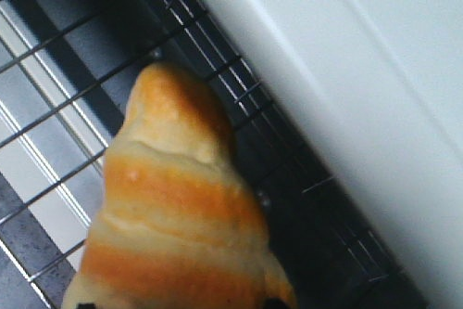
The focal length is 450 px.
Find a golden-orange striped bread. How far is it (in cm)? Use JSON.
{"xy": [178, 273], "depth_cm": 10.7}
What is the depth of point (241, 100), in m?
0.256
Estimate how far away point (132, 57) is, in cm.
23.4
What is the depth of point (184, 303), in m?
0.107
